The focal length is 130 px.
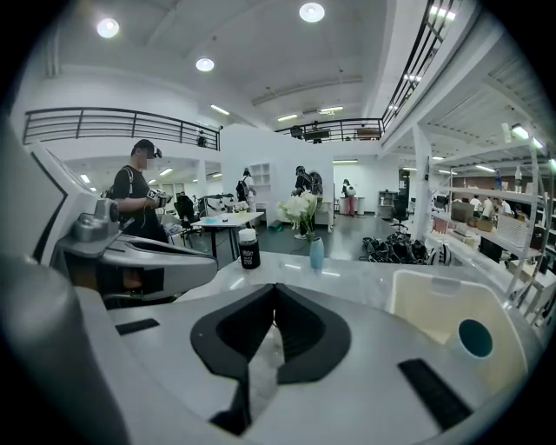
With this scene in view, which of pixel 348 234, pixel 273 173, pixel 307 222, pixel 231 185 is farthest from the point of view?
pixel 231 185

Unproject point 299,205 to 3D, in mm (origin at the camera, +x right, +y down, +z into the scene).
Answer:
(71, -51, 432)

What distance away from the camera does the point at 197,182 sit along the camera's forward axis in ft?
13.194

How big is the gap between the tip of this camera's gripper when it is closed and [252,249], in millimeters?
411

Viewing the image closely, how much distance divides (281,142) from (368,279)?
3926 mm

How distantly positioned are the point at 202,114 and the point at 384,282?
623.4cm

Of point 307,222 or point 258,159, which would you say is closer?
point 307,222

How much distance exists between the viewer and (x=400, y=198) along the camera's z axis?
11.756 feet

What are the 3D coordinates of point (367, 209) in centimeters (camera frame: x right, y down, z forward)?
(340.2, -41.4, 440.8)

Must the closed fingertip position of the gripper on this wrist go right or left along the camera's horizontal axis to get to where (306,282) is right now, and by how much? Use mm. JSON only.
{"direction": "right", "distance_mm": 103}

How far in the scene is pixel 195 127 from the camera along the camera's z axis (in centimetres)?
356.7

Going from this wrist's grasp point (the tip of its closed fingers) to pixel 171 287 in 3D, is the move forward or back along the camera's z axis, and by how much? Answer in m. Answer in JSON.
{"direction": "back", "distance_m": 0.028}

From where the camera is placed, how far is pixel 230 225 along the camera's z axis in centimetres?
124.7

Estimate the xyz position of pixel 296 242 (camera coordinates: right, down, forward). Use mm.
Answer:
(380, 436, 2651)

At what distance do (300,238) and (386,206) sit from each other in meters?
3.849

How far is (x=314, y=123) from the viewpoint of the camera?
4198mm

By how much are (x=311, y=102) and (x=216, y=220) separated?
19.479 ft

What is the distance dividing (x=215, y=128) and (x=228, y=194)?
2.927 metres

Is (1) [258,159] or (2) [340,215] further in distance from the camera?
(2) [340,215]

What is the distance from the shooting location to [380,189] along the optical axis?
411.1 centimetres

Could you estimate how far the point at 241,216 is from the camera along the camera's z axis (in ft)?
4.990

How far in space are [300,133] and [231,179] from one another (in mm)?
3178

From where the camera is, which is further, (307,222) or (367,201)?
(367,201)

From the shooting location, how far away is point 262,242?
2.691 metres

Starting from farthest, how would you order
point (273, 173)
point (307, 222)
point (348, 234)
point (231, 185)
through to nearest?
point (231, 185) → point (273, 173) → point (348, 234) → point (307, 222)

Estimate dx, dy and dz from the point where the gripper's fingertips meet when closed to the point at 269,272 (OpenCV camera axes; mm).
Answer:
(-26, 149, 386)

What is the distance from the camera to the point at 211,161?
423.3 centimetres
